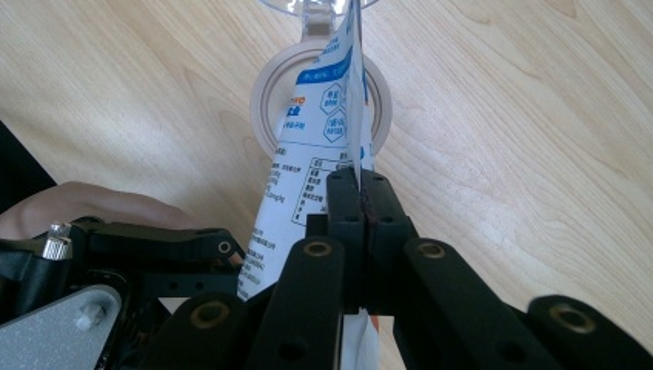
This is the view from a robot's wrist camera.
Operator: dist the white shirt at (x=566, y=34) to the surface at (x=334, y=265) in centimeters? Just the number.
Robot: Not in frame
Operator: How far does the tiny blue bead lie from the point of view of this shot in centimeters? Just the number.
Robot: Not visible
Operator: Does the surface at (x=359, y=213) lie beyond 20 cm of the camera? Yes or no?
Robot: No
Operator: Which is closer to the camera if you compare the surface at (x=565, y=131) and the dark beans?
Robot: No dark beans in view
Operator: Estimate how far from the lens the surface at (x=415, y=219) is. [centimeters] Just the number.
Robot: 28.0
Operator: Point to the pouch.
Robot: (x=308, y=154)
